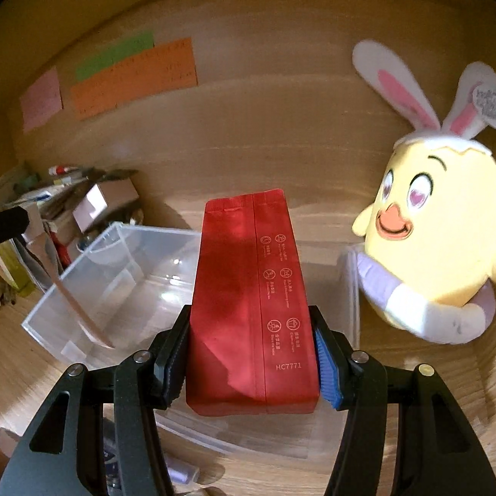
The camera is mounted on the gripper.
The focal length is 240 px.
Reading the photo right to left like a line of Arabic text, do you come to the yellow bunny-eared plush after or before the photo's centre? Before.
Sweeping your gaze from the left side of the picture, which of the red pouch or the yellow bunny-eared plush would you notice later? The yellow bunny-eared plush.
